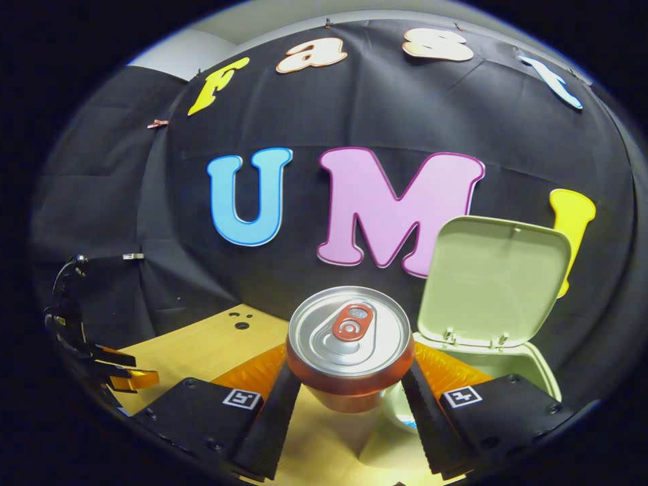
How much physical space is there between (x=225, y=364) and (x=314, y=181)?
1.981ft

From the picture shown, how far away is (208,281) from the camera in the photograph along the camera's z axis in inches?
30.76

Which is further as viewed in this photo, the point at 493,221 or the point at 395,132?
the point at 395,132

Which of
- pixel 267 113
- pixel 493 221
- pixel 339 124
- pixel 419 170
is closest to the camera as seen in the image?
pixel 493 221

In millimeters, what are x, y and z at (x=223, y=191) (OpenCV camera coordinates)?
(-314, -181, 604)

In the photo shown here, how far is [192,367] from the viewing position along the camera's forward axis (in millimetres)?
426

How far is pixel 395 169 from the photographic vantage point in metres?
0.40

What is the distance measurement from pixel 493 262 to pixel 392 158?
12.31 inches

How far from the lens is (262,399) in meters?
0.07

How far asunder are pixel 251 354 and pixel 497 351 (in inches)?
24.10

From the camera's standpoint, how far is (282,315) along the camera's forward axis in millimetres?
728

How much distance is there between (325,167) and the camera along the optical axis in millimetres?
467

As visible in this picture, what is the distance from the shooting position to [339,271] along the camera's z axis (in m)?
0.53

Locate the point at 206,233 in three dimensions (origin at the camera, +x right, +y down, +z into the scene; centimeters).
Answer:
(-42.1, -3.9, 68.8)

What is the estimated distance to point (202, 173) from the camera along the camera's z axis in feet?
2.12

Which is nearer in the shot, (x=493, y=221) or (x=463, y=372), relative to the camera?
(x=463, y=372)

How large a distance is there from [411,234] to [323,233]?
0.671 ft
